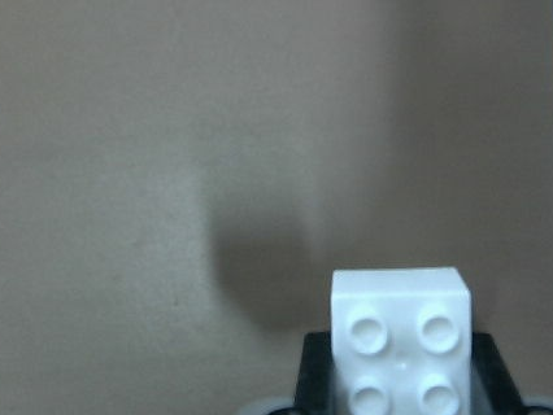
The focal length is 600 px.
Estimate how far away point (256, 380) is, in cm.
17.2
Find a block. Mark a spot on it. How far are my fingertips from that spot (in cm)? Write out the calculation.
Where the fingertips would meet: pixel (404, 363), depth ≈ 16.0 cm
Block: pixel (401, 326), depth ≈ 14.0 cm
Ahead = object depth - fingertip depth = 14.0 - 16.0 = -2.0 cm
Right of the fingertips ≈ -0.2 cm
Down from the fingertips ≈ -1.6 cm
Total distance = √(ahead² + right² + down²) = √((-2.0)² + (-0.2)² + (-1.6)²) = 2.6 cm
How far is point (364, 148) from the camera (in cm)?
16.6
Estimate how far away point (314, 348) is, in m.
0.147
